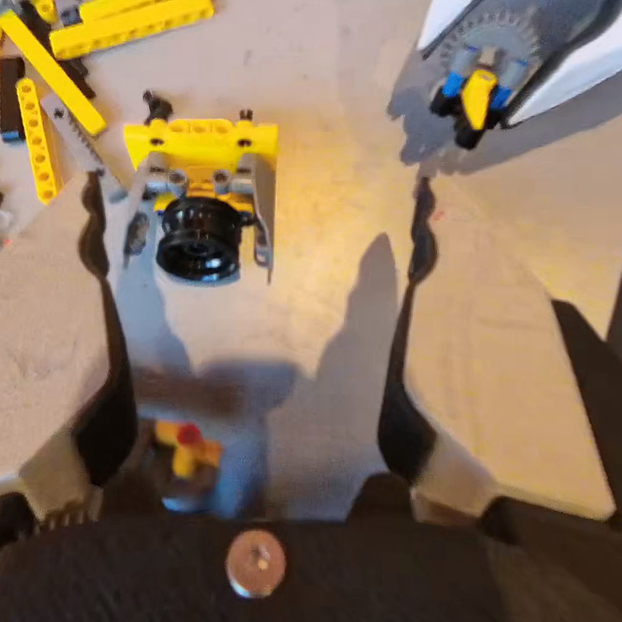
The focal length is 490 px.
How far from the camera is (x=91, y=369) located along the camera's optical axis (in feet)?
0.243

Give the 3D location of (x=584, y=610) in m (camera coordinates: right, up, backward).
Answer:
(0.025, -0.027, -0.057)

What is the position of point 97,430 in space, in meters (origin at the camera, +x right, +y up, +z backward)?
(-0.030, -0.016, -0.070)

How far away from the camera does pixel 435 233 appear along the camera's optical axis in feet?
0.345

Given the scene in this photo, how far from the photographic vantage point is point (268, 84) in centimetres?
19.9

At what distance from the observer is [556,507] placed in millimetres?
68

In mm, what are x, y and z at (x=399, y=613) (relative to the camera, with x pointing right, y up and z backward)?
(7, -27, -54)

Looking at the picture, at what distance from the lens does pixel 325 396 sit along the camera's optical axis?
8.00 inches

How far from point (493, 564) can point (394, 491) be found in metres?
0.012

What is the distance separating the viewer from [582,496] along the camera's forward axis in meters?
0.068

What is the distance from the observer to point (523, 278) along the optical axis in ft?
0.319

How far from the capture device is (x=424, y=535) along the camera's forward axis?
59 millimetres

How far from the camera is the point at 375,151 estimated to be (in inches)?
7.98
